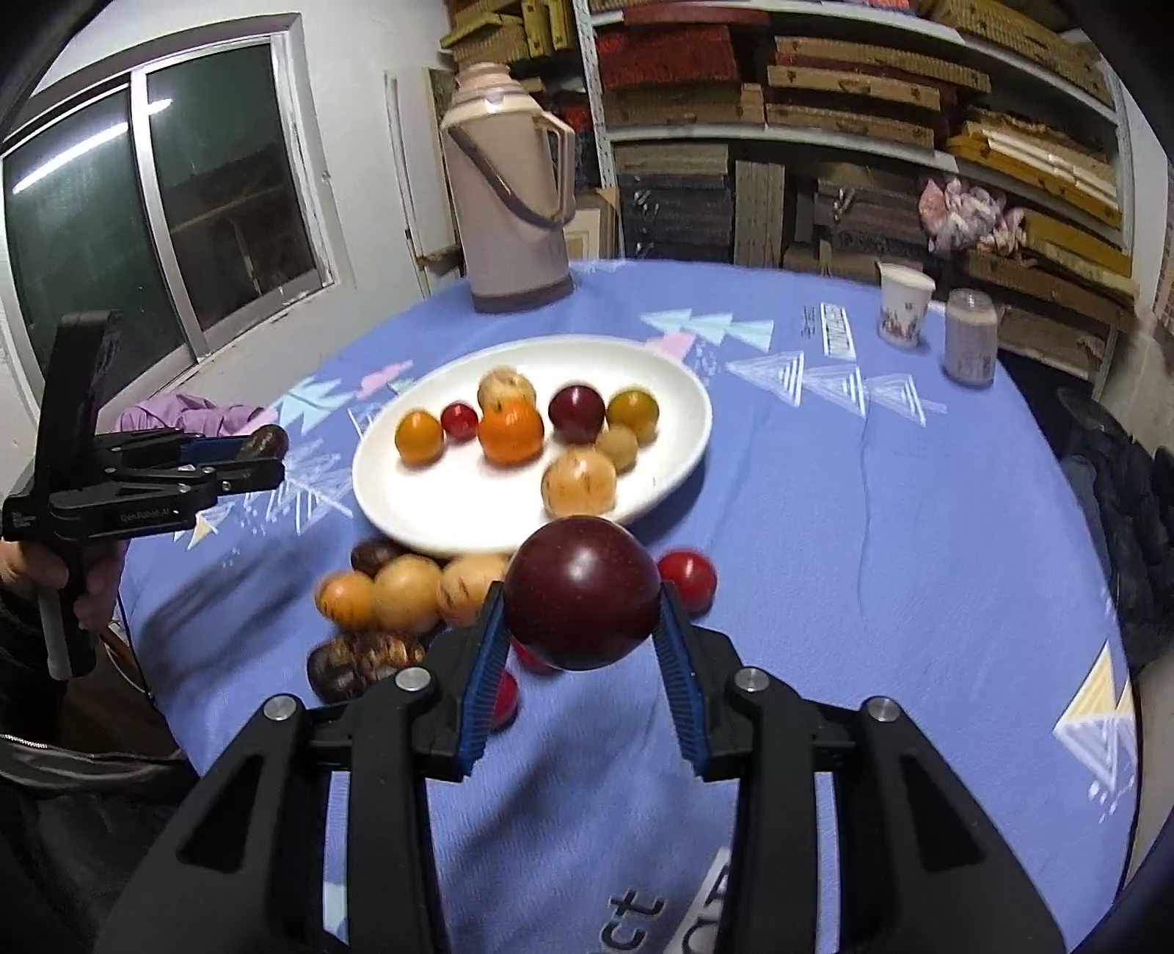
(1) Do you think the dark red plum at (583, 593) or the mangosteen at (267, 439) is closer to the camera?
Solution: dark red plum
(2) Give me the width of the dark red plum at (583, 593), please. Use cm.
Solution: 3.8
